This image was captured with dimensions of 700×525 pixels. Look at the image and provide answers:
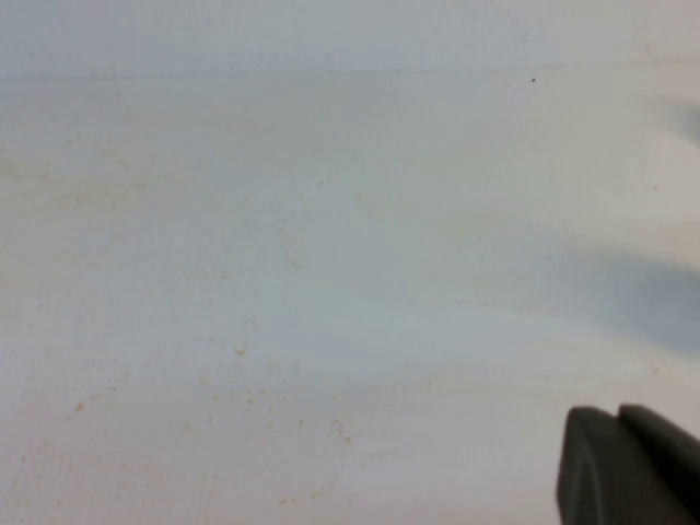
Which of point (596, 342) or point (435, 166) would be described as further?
point (435, 166)

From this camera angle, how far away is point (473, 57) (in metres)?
0.493

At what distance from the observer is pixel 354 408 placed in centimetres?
27.0

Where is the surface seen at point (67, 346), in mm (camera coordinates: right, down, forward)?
(-124, 34, 302)

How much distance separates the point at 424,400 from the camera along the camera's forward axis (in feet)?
0.891

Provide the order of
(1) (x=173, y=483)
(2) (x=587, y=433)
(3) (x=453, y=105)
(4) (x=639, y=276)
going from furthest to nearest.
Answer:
(3) (x=453, y=105)
(4) (x=639, y=276)
(1) (x=173, y=483)
(2) (x=587, y=433)

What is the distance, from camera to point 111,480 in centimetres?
25.1

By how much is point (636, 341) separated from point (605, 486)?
225 mm

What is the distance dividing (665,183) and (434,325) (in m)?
0.174

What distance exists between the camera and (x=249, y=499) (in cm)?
24.3

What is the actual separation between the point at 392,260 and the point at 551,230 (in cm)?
8.7

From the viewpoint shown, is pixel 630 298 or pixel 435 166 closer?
pixel 630 298

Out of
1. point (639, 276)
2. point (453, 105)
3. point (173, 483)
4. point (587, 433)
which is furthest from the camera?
point (453, 105)

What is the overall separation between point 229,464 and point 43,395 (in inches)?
3.55

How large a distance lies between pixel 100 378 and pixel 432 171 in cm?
22.0

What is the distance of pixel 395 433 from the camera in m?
0.261

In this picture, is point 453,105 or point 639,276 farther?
point 453,105

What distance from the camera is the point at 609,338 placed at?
0.291 metres

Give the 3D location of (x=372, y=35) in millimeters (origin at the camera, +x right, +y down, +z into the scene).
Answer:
(23, -172, 486)

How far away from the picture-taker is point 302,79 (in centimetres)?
49.0

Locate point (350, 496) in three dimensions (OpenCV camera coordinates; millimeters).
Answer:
(3, 82, 242)

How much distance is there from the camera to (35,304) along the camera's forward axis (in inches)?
12.70

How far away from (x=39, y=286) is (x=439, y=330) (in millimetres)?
198
